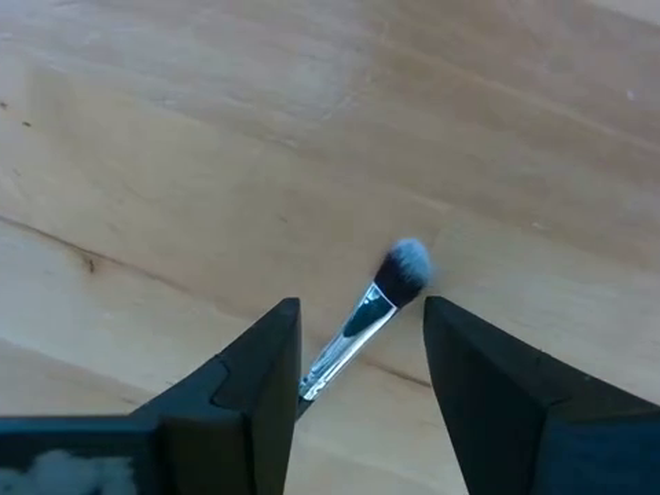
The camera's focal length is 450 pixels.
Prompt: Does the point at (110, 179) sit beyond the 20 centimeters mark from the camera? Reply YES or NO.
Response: NO

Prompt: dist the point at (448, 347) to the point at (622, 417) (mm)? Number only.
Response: 41

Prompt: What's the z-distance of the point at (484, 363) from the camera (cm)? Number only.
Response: 7.5

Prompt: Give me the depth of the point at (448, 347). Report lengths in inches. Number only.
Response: 3.5

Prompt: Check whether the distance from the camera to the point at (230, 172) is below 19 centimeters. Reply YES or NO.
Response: YES

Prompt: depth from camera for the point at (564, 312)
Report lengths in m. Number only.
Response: 0.107

